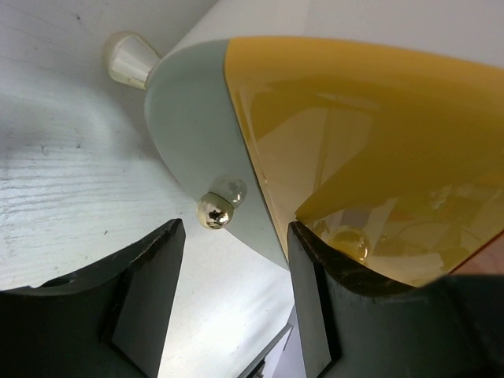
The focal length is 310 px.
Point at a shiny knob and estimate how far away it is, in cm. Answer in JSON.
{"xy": [214, 210], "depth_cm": 16.4}
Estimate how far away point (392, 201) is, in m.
0.103
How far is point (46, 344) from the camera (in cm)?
5.5
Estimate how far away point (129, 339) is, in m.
0.084
